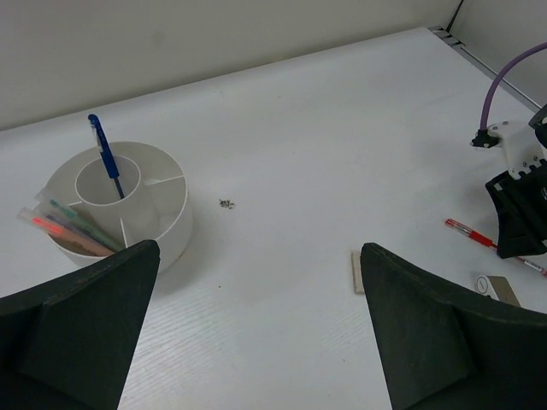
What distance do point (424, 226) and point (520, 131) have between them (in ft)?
0.53

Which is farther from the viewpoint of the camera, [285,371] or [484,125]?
[484,125]

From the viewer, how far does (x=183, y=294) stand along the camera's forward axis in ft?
1.29

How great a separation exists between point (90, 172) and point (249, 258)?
205 mm

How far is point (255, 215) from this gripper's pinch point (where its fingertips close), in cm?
30.9

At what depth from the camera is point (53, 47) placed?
44.4 centimetres

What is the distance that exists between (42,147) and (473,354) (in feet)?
1.90

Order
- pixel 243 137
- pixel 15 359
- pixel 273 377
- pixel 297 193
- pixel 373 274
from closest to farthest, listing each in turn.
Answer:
1. pixel 15 359
2. pixel 373 274
3. pixel 273 377
4. pixel 297 193
5. pixel 243 137

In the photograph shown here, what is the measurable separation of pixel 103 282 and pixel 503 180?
0.44 meters

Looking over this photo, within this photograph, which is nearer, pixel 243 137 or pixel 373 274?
pixel 373 274

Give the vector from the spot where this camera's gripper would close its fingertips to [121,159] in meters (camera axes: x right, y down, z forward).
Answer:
(-0.147, -0.069, 0.193)

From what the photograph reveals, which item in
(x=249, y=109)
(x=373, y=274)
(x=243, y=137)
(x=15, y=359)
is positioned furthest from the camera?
(x=249, y=109)

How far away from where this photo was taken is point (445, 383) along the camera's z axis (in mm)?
77

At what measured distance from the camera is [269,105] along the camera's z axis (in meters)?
0.57

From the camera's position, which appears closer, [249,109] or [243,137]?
[243,137]

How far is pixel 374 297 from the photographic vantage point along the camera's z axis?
0.426ft

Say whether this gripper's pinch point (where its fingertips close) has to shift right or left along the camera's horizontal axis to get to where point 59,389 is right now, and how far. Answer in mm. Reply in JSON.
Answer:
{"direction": "left", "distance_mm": 46}

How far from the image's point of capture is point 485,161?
548 millimetres

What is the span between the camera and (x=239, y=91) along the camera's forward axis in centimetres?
58.7

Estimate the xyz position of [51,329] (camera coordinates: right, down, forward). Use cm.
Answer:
(-5.2, 2.8, 7.8)

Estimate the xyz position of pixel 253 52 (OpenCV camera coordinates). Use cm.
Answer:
(-3.0, -28.7, 60.5)

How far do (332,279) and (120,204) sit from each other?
25.9 cm

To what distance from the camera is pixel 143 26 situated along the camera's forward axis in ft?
1.57

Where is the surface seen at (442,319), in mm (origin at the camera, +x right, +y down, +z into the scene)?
(41, 26, 79)

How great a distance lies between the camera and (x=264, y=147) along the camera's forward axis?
0.52 m

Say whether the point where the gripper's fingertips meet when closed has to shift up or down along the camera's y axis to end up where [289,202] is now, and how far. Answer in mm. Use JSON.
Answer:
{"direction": "up", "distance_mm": 29}

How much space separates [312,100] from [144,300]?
52.7 centimetres
